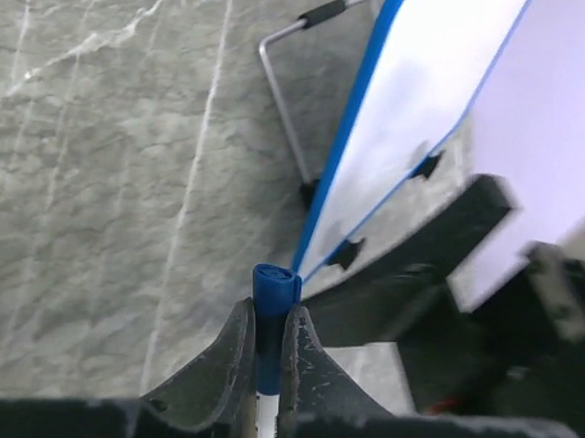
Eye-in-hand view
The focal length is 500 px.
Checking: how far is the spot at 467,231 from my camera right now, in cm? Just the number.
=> 19
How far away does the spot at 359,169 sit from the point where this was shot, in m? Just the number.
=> 0.29
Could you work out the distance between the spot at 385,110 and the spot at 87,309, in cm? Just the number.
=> 18
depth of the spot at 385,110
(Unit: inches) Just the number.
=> 10
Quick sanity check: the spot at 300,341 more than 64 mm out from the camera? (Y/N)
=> Y
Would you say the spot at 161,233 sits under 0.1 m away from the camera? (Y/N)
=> N
